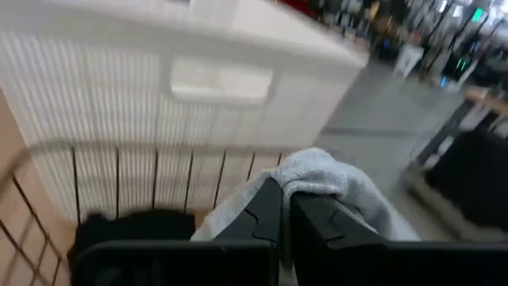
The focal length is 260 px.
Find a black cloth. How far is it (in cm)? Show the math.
Pixel: (468, 177)
Endpoints: (466, 132), (466, 218)
Size in pixels = 218 - 132 = 86 px
Real size ≈ 47.8 cm
Depth = focal length × real size / size in pixels = 260 × 47.8 / 86 = 144.5 cm
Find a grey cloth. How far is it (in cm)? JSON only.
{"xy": [309, 173], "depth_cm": 9.3}
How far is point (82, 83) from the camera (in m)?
0.163
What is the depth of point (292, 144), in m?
0.281
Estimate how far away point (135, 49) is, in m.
0.157
